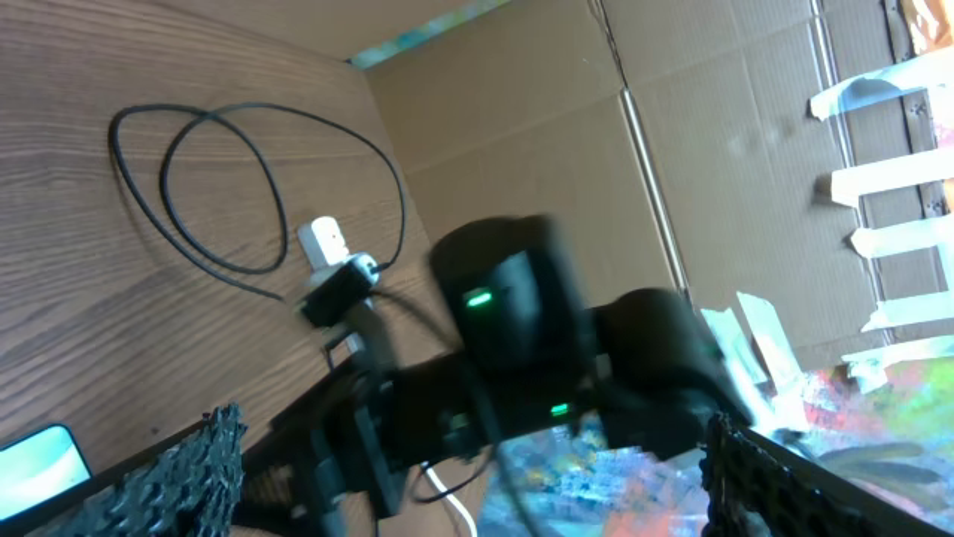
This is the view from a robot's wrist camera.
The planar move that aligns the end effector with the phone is 9.9 in left and 6.1 in down.
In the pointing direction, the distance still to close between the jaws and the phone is 5.1 in.
